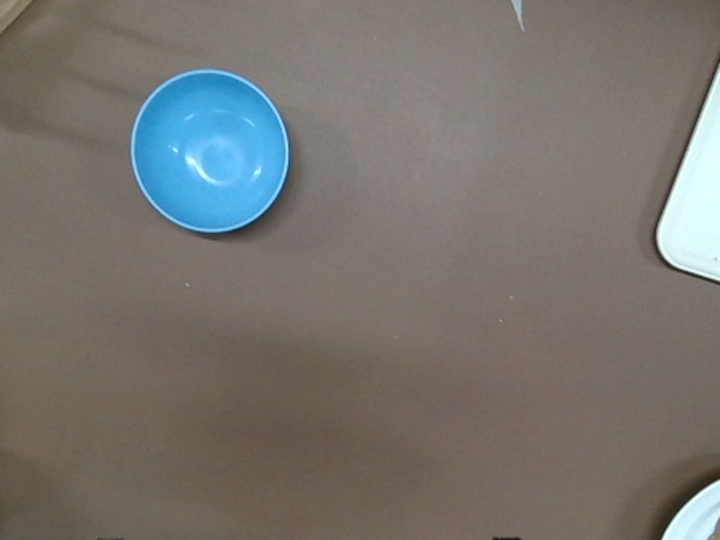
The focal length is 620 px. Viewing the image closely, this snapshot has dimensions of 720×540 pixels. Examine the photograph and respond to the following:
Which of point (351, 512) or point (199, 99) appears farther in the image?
point (351, 512)

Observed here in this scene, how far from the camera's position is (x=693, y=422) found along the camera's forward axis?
597 mm

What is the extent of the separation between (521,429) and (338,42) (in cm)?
40.2

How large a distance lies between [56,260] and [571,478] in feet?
1.79

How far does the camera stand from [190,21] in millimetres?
563

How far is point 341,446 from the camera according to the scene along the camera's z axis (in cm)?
59.9

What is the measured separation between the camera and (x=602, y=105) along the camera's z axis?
570 millimetres

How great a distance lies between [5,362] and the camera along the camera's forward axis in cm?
59.2

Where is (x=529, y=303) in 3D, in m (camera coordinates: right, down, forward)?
(0.161, 0.032, 0.586)

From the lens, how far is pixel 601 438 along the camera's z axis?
1.964 ft

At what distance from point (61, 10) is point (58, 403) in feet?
1.20

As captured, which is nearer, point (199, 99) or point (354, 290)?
point (199, 99)

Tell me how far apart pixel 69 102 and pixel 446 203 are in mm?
358

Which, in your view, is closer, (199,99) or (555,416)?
(199,99)

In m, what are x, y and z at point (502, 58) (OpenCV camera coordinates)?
(0.127, -0.188, 0.566)

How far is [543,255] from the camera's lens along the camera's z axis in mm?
582

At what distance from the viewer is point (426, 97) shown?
569 millimetres

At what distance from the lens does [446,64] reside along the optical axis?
0.57 metres

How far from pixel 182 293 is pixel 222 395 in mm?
106

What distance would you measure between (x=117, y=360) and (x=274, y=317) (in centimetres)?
16.1

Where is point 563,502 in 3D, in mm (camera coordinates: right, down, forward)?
(204, 233, 604)
